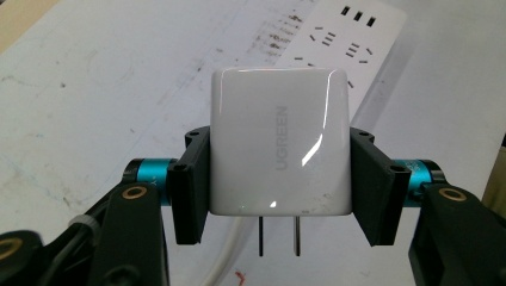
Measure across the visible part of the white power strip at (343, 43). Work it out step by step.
Physical size ≈ 8.7 cm
Edge pixels: (307, 19), (380, 68)
Size in the image = √((380 - 307)² + (68 - 19)²) = 88 px
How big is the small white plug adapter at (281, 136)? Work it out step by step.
Physical size ≈ 4.3 cm
Edge pixels: (281, 69), (281, 215)
Size in the image = 215 - 69 = 146 px
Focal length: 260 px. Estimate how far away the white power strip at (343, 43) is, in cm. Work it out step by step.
Depth = focal length · physical size / size in the image = 260 · 8.7 / 88 = 25.7 cm
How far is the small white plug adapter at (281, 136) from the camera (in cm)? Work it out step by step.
Depth = focal length · physical size / size in the image = 260 · 4.3 / 146 = 7.7 cm
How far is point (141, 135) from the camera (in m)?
0.259
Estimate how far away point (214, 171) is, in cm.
7.7
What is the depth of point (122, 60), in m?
0.289
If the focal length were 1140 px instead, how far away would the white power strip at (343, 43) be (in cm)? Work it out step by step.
Depth = focal length · physical size / size in the image = 1140 · 8.7 / 88 = 112.7 cm
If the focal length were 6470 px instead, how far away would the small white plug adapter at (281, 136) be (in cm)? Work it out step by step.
Depth = focal length · physical size / size in the image = 6470 · 4.3 / 146 = 190.6 cm
